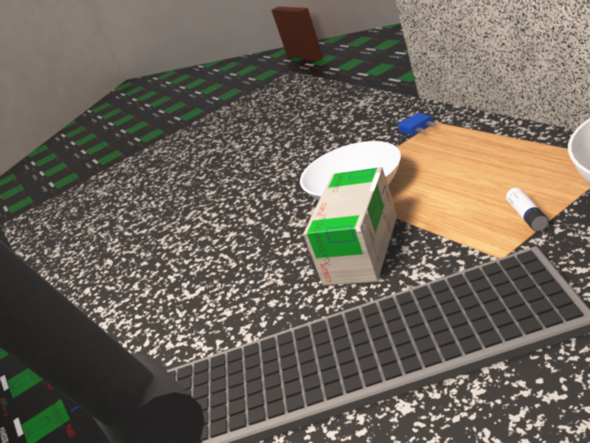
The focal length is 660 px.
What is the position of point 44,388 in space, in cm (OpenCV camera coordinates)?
(-76.1, 50.8, 201.4)

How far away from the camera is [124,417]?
0.41 metres

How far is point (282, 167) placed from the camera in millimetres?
1098

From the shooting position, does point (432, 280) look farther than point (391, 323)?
Yes

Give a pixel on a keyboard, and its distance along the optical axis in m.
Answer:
(384, 348), 0.639 m

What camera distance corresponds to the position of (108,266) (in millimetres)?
1003

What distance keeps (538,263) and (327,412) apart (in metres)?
0.26

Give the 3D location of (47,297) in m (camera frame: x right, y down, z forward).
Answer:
(-0.138, 0.042, 0.371)

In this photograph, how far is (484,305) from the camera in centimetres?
64.5

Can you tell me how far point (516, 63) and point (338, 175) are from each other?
0.76 m

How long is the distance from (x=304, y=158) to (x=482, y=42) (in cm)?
60.5

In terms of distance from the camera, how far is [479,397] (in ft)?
1.89

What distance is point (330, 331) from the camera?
690 mm

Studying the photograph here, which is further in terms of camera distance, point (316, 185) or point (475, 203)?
point (316, 185)

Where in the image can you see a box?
(352, 227)

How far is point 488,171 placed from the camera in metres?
0.88

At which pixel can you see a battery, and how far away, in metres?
(527,210), 0.745 metres

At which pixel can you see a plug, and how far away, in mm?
[416, 124], 1035 mm

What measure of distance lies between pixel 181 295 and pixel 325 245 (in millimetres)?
231

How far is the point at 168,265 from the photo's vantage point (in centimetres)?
94.8

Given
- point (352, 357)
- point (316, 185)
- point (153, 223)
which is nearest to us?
point (352, 357)
